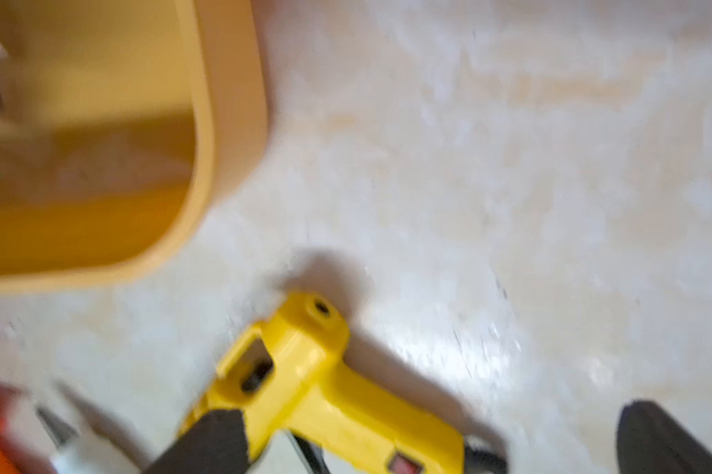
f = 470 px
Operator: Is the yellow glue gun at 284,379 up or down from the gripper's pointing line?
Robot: You'd move down.
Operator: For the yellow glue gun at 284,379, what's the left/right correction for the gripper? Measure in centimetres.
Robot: Approximately 6.1 centimetres to the left.
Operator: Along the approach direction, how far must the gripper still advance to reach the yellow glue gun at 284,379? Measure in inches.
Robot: Something like 3.2 inches.
